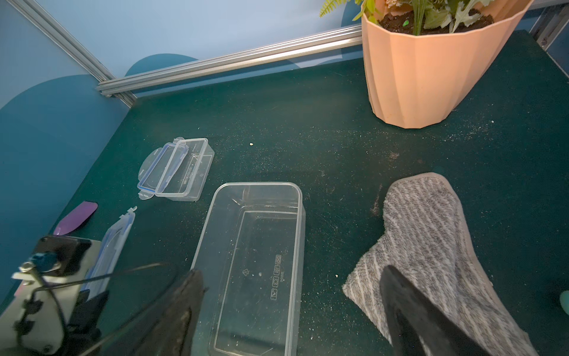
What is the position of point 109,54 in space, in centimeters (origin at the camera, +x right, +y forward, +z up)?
(-55.8, 63.1, 33.4)

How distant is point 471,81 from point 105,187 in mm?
827

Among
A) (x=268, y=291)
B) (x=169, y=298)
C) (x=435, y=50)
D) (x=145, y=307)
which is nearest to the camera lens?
(x=169, y=298)

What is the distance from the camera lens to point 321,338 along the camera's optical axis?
0.27 metres

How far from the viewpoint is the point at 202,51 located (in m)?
0.59

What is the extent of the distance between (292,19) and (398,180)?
40.7cm

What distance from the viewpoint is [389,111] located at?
1.163 ft

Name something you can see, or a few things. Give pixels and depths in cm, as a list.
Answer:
- large box (255, 261): 34.2 cm
- grey striped cloth (431, 231): 27.0 cm

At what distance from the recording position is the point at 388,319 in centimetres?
9.0

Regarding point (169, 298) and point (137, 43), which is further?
point (137, 43)

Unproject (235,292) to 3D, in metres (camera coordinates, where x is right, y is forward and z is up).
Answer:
(-0.081, 0.326, -0.190)

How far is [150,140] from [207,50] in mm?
302

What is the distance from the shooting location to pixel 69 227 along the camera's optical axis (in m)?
0.50

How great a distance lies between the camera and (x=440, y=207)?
0.28m

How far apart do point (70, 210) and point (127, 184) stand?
18.0cm

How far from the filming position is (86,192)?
22.08 inches

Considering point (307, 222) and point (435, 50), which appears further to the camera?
point (307, 222)

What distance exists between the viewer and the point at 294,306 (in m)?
0.28
